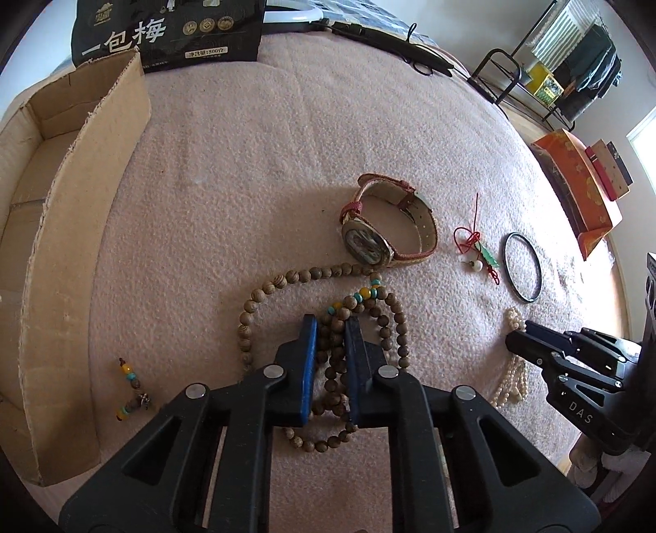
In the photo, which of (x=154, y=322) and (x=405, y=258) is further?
(x=405, y=258)

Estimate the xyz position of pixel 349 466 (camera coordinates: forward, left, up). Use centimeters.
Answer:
(10.1, -1.1, -11.1)

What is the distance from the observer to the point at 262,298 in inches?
4.67

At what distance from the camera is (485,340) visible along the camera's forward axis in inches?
5.89

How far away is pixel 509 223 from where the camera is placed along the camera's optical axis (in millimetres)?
204

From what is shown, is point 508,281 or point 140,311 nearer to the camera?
point 140,311

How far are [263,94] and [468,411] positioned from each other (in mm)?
245

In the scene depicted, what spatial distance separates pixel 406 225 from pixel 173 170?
15.9 centimetres

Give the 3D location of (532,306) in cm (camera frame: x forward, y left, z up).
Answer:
(17.8, -19.1, -4.4)

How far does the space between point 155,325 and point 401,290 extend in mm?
138

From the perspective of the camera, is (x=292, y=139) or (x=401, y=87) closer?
(x=292, y=139)

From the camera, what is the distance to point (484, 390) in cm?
13.6

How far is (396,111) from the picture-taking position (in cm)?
21.6

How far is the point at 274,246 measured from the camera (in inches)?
5.29

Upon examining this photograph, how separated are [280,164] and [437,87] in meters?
0.295

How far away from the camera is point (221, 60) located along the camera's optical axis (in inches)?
7.49

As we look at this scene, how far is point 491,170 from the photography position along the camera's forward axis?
0.228 m
